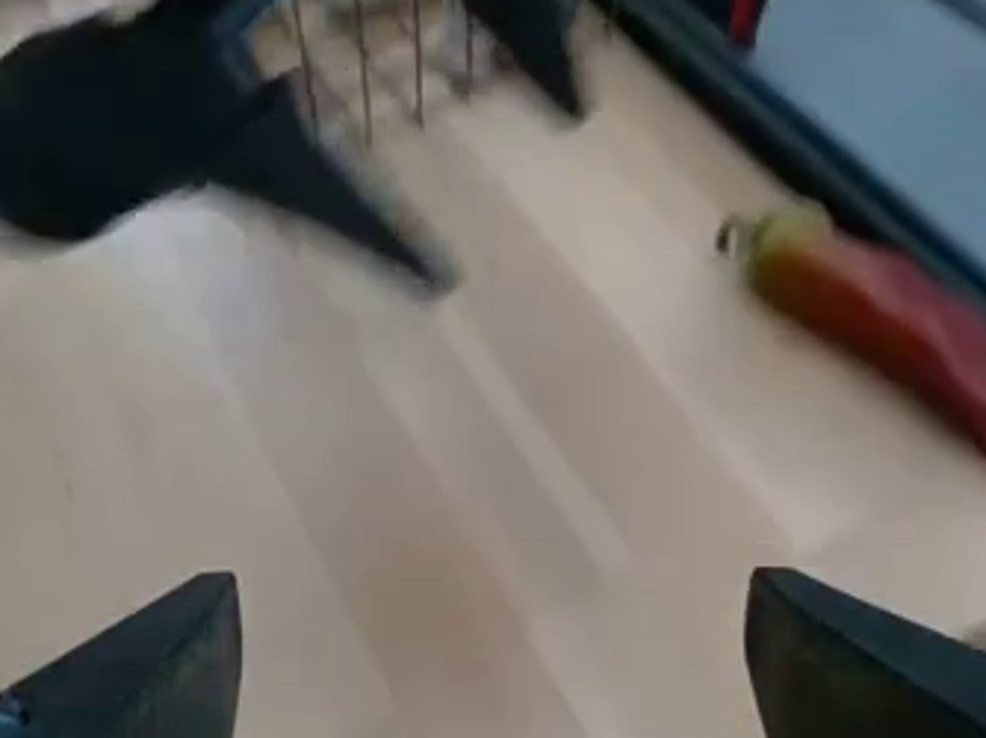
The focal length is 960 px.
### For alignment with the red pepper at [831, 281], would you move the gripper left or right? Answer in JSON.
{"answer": "right"}

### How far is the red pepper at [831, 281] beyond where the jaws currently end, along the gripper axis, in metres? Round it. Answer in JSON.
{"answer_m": 0.24}

